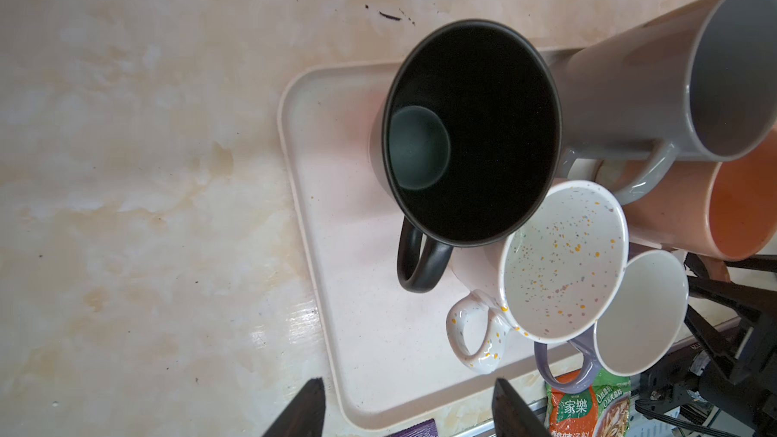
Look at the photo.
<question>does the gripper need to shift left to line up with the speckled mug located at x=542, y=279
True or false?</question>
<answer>False</answer>
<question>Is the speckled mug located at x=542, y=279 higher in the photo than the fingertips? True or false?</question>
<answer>True</answer>
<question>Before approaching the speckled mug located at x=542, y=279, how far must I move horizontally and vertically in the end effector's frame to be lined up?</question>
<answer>10.5 cm to the right, then 4.6 cm down</answer>
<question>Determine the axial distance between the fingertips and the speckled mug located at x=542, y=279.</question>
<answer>12.0 cm</answer>
